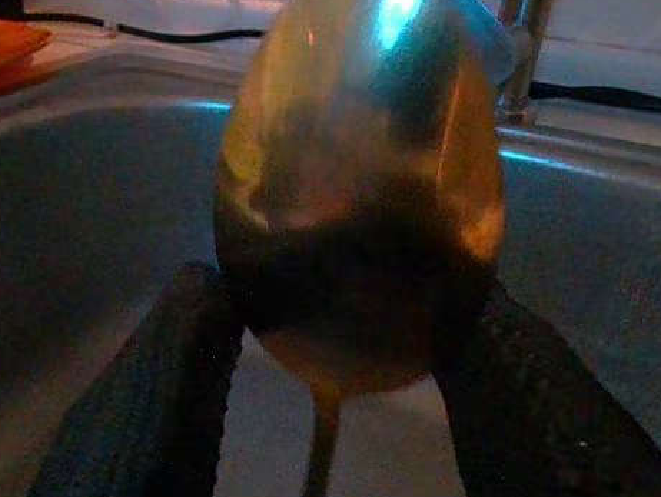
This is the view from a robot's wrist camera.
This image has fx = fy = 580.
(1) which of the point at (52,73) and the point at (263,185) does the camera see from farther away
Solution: the point at (52,73)
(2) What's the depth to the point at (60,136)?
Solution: around 30.6cm
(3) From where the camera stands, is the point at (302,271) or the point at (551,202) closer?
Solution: the point at (302,271)
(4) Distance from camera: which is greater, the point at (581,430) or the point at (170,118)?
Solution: the point at (170,118)
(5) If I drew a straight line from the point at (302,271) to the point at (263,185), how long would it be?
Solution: around 1.3cm
